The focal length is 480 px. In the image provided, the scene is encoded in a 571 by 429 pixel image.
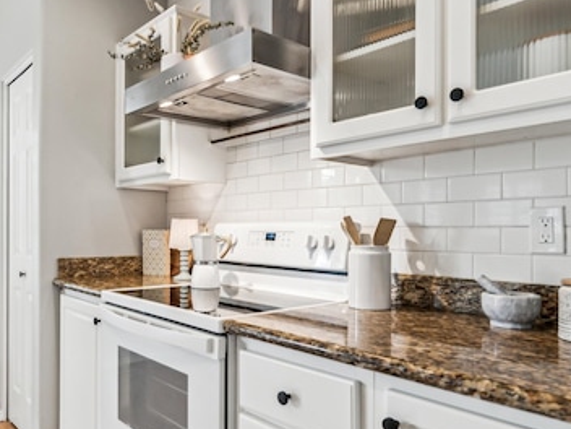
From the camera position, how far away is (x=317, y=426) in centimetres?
113

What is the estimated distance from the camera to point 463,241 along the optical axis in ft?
5.26

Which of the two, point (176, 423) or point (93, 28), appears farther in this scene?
point (93, 28)

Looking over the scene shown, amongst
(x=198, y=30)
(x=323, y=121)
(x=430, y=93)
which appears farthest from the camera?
(x=198, y=30)

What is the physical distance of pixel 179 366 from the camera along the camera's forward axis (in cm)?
148

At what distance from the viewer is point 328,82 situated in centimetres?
159

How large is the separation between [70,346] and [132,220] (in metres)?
0.79

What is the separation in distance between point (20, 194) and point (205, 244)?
50.9 inches

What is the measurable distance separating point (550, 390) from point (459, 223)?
2.73 ft

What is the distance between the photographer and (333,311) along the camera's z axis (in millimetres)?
1559

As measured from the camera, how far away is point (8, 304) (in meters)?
2.74

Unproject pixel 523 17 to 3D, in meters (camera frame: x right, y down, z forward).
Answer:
(0.56, -0.47, 1.24)

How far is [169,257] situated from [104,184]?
1.79 ft

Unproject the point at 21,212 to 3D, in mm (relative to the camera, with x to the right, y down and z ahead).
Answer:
(-1520, -14, 2555)

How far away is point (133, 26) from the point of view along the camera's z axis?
2691 millimetres

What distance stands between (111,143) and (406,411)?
2.15 meters

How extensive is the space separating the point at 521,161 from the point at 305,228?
0.78 metres

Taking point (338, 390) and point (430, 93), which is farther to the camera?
point (430, 93)

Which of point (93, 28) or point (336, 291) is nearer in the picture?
point (336, 291)

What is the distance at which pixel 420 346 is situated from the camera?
1.11 meters

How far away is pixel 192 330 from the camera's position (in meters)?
1.43

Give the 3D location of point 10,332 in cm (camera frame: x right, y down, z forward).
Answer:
(-170, 73, 271)

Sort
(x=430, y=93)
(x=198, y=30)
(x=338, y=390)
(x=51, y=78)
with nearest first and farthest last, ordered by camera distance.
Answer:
(x=338, y=390)
(x=430, y=93)
(x=198, y=30)
(x=51, y=78)
